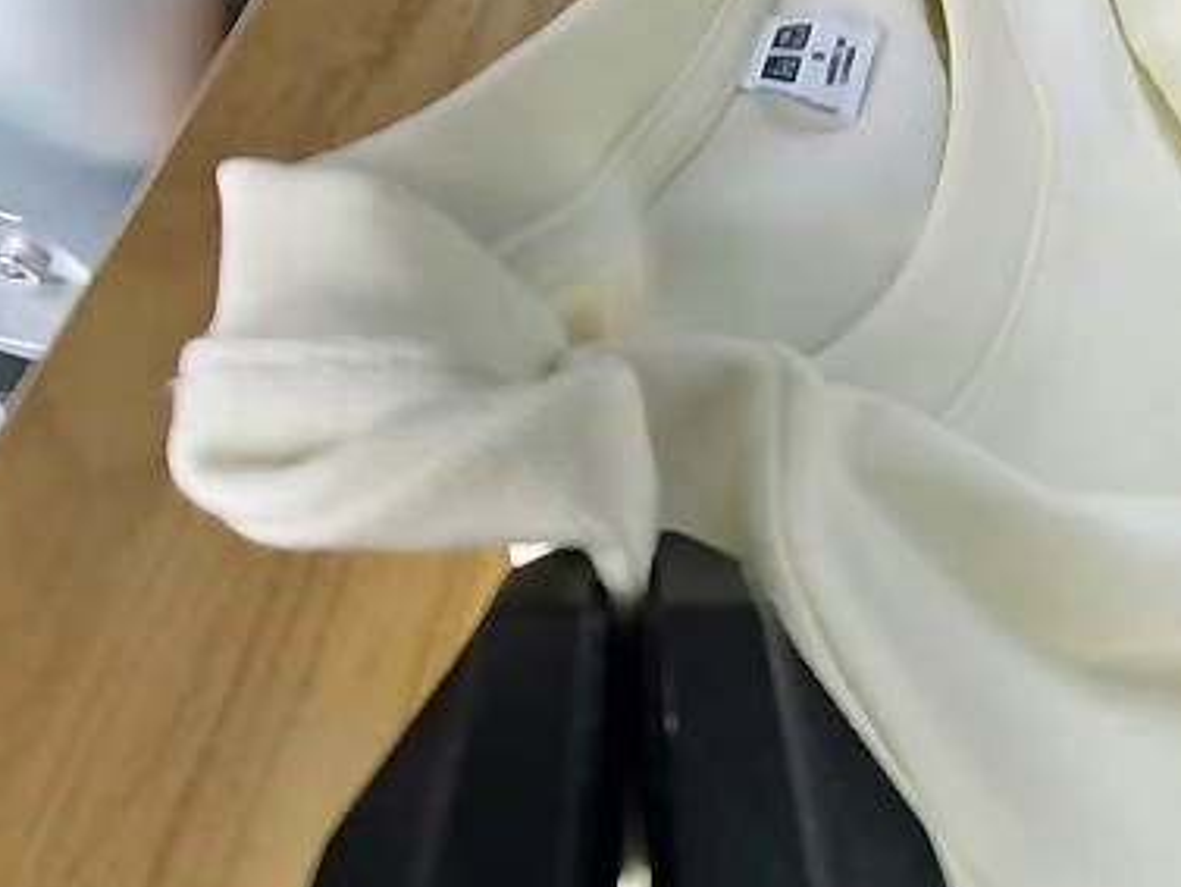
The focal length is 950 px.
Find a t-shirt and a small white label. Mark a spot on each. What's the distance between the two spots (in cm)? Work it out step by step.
T-shirt: at (1082, 374), depth ≈ 14.8 cm
Small white label: at (812, 57), depth ≈ 15.7 cm
Gap across the image ≈ 6.6 cm
Depth gap = 15.7 − 14.8 = 0.9 cm
Straight-line distance = √(gap across the image² + depth gap²) = √(6.6² + 0.9²) = 6.7 cm
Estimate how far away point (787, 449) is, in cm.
10.9
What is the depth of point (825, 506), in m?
0.109
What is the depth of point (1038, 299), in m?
0.152
